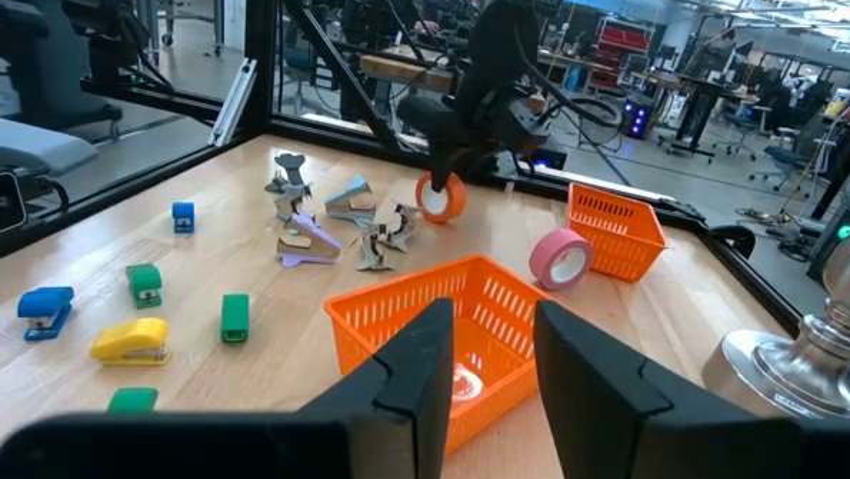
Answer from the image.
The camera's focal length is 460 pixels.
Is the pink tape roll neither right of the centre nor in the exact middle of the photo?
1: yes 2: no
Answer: 2
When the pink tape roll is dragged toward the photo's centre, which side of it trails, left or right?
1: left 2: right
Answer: 2
